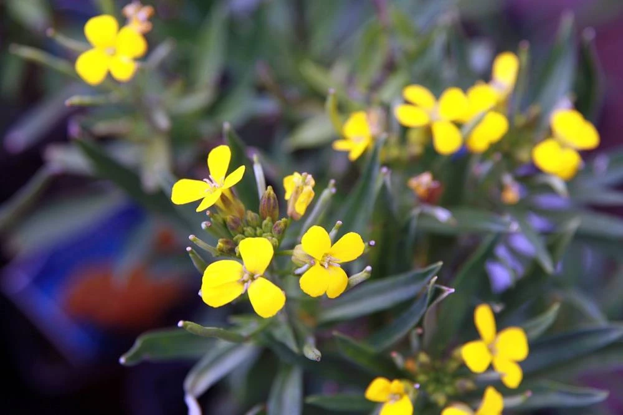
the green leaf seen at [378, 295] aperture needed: 7 millimetres
